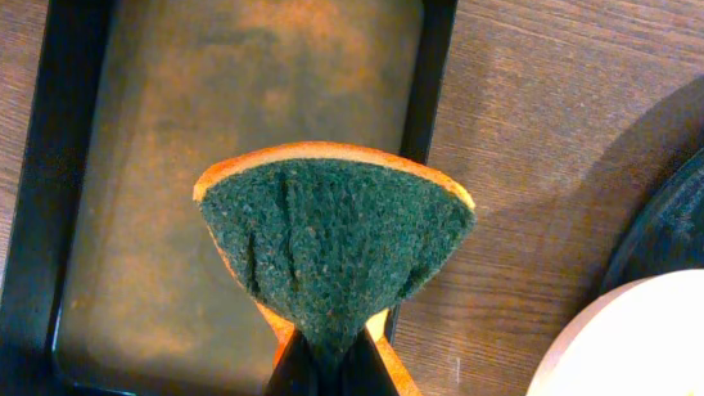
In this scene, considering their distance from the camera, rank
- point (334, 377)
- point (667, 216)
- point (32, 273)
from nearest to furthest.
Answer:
1. point (334, 377)
2. point (32, 273)
3. point (667, 216)

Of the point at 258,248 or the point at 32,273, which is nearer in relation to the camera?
the point at 258,248

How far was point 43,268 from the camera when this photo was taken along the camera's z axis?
209mm

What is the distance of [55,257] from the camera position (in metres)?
0.217

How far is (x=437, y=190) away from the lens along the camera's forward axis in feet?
0.271

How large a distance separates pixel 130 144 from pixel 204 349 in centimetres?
12.2

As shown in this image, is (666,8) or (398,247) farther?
(666,8)

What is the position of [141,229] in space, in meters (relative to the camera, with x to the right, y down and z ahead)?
(-0.117, 0.018, 0.228)

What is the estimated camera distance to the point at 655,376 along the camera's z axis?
230mm

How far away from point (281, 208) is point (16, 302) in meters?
0.198

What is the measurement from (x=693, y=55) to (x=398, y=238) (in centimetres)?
26.4

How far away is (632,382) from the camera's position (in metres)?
0.228

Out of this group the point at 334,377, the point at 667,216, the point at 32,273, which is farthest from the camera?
the point at 667,216

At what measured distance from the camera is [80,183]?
22.3cm

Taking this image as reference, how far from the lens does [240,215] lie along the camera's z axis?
3.14 inches

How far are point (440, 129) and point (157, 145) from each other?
0.159 metres

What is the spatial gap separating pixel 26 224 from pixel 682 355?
0.343 metres

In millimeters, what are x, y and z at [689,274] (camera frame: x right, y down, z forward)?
(172, 39, 219)

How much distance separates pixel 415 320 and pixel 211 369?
0.119 m

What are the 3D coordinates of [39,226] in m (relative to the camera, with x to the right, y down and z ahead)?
(-0.157, 0.015, 0.201)

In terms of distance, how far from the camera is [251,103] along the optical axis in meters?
0.229

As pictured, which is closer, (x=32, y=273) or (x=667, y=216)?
(x=32, y=273)

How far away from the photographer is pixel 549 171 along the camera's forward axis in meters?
0.242
